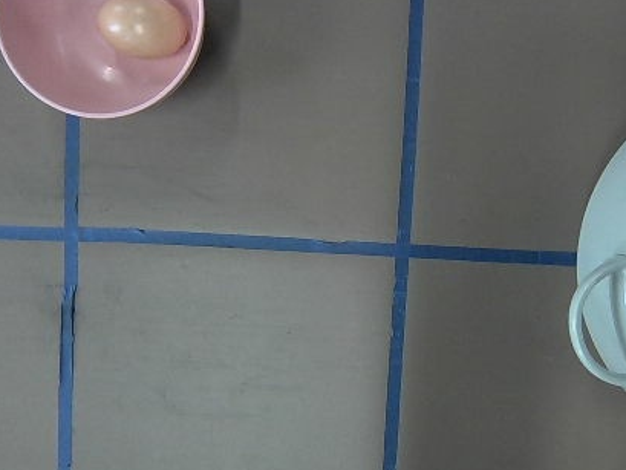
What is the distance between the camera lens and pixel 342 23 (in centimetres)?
50.5

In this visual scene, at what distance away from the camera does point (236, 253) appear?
1.693 ft

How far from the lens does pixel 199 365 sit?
1.708 feet

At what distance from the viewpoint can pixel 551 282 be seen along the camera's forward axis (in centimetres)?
49.6

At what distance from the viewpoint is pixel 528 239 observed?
1.631ft

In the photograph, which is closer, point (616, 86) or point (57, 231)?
point (616, 86)

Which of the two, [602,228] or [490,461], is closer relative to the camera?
[602,228]

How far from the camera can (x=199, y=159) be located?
1.696 ft

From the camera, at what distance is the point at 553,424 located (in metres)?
0.499

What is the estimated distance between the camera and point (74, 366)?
1.735 feet

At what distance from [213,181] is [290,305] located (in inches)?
4.12

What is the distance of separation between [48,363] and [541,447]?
365 mm

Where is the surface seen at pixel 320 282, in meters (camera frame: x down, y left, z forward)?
(0.034, -0.006, 0.511)

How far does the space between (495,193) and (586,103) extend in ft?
0.296

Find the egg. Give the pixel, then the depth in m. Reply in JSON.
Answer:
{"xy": [144, 25], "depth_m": 0.478}

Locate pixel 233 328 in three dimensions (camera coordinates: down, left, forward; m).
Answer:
(0.068, 0.057, 0.518)

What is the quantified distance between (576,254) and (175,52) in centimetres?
31.6
